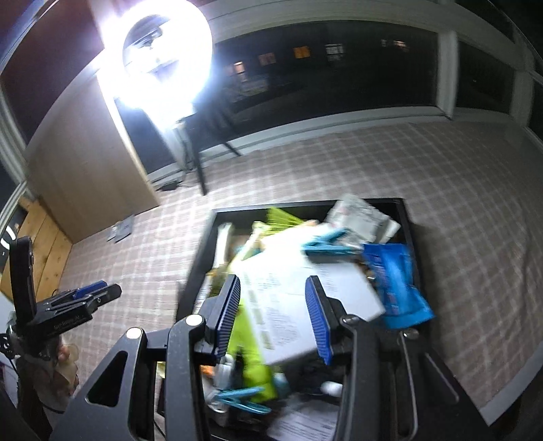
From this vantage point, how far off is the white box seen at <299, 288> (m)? 0.192 m
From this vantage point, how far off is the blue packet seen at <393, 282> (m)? 0.203 m
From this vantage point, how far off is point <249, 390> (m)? 0.144 m
